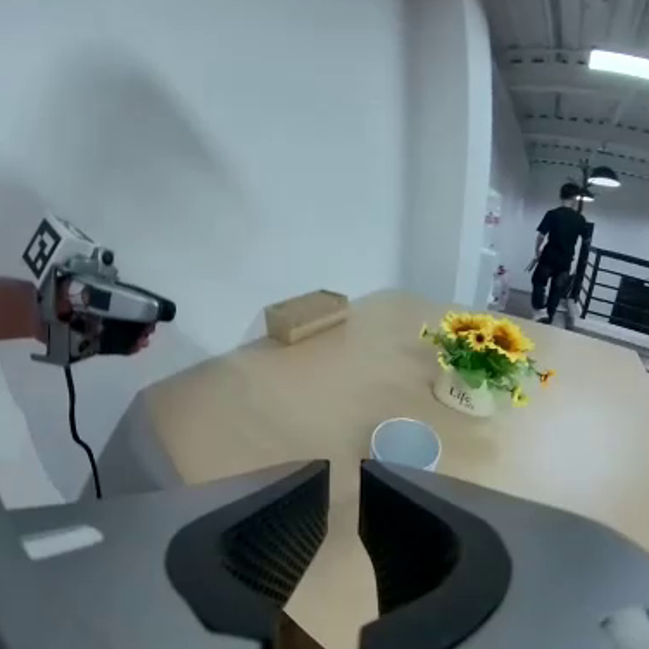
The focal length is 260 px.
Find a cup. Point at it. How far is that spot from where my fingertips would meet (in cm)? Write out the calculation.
Where the fingertips would meet: pixel (329, 456), depth ≈ 10.7 cm
Cup: pixel (406, 444), depth ≈ 30.1 cm
Forward = object depth − fingertip depth = 30.1 − 10.7 = 19.4 cm
Right of the fingertips ≈ 8.2 cm
Down from the fingertips ≈ 8.3 cm
Total distance = √(forward² + right² + down²) = √(19.4² + 8.2² + 8.3²) = 22.6 cm
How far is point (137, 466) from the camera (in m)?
0.502
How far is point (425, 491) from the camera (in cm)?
7.6
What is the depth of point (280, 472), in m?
0.095
